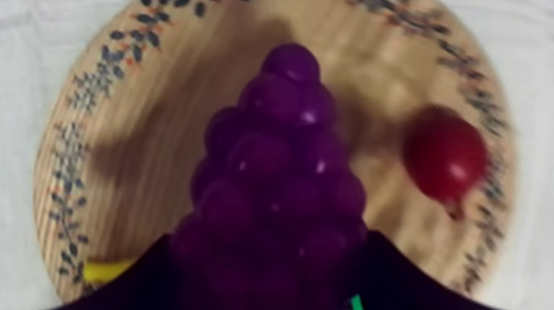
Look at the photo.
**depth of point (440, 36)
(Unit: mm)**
Approximately 195 mm

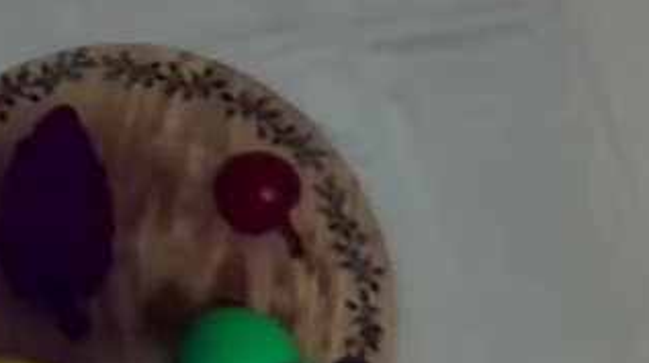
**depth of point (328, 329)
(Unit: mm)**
Approximately 470 mm

